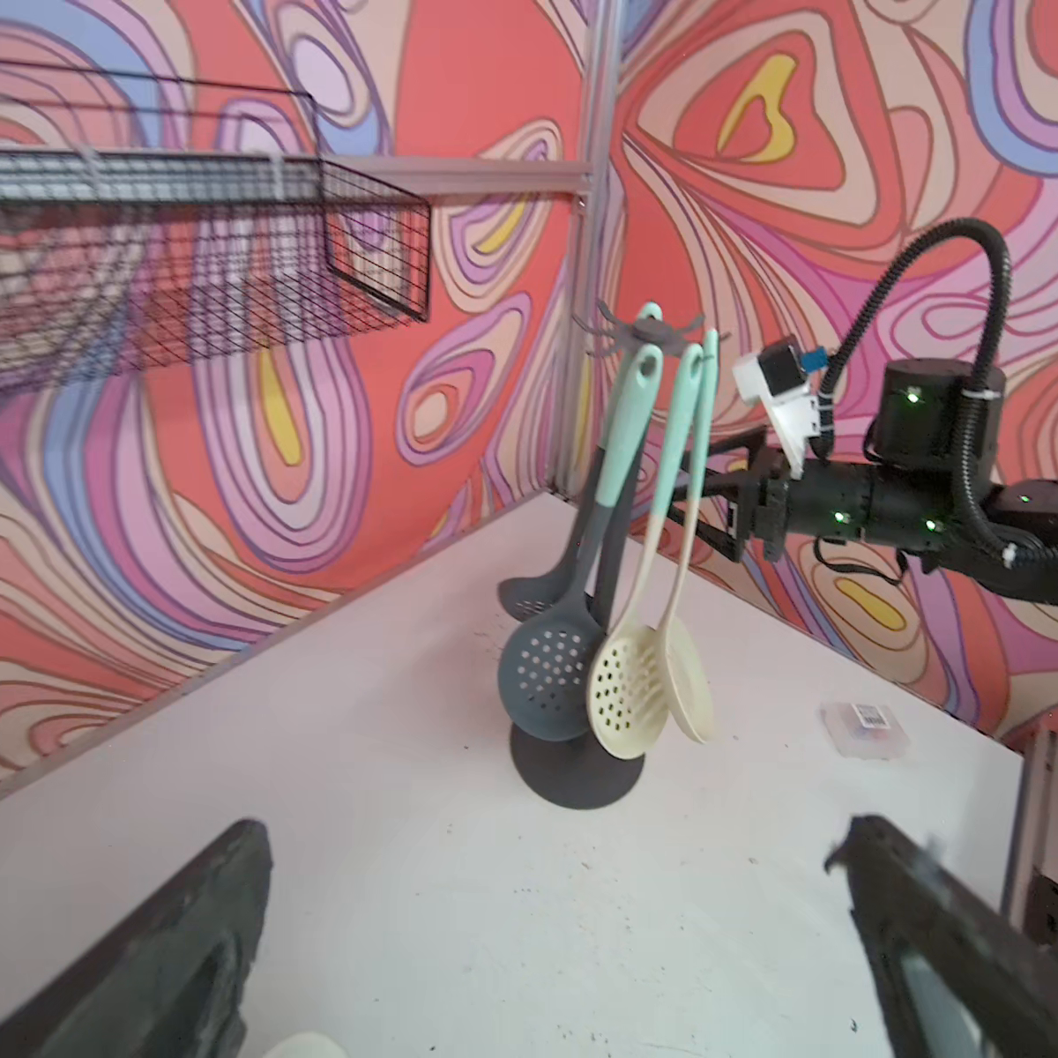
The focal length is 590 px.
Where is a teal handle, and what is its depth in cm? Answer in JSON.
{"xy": [637, 387], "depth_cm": 36.1}
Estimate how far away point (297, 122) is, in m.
0.542
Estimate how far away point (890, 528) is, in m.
0.423
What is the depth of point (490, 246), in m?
0.767
